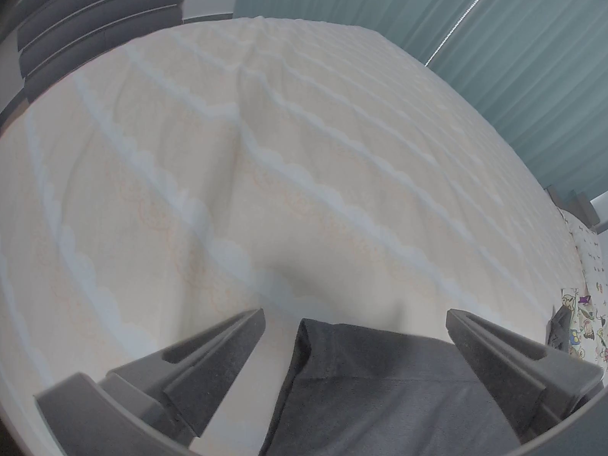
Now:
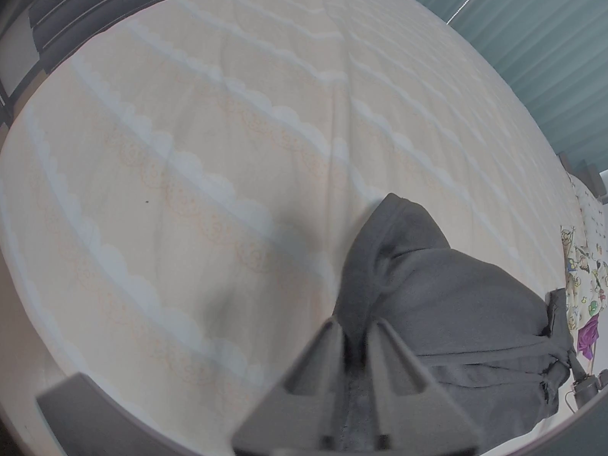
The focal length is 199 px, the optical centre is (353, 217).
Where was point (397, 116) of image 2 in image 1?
[307, 258]
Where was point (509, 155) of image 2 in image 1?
[502, 235]
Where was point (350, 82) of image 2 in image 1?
[222, 207]
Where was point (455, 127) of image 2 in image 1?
[424, 233]
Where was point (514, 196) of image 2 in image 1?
[509, 302]
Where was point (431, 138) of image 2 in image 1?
[374, 282]
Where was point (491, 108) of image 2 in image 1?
[478, 169]
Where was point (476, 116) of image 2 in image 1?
[459, 193]
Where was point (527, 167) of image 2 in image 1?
[523, 237]
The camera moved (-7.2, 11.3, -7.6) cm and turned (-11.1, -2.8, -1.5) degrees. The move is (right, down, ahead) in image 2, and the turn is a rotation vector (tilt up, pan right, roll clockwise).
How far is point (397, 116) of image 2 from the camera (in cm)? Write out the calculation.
Same point in image 1: (307, 258)
Lens distortion: too large to triangulate
Depth ≈ 20.2 cm
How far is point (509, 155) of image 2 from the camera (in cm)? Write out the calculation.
Same point in image 1: (502, 235)
Lens distortion: too large to triangulate
Depth ≈ 33.6 cm
